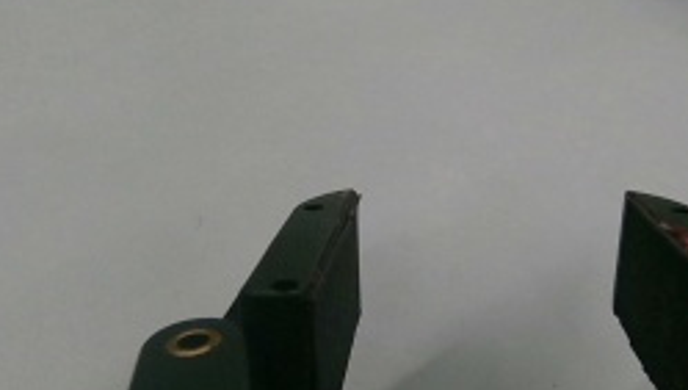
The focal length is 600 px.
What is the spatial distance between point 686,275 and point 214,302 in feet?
0.393

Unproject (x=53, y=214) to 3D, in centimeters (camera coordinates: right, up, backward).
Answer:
(-8.0, -0.6, -18.1)

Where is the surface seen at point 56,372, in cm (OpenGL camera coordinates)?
(-6.6, -4.1, -14.9)

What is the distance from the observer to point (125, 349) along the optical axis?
0.152 m

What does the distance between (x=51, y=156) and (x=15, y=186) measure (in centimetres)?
1.4

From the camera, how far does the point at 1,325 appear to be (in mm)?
157

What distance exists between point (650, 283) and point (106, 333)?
0.417ft

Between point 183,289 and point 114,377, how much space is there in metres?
0.028

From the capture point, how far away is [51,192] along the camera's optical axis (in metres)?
0.187

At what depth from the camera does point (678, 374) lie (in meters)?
0.077

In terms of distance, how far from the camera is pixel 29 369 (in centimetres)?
14.9

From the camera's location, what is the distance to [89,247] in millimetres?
173

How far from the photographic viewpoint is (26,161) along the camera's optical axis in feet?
0.637

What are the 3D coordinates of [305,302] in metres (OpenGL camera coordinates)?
(-0.004, -0.013, -0.074)

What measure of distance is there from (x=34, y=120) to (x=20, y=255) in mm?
55

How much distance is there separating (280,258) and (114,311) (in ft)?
0.303

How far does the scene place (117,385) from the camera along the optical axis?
0.479 ft

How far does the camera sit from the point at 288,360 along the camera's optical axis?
7.6 centimetres
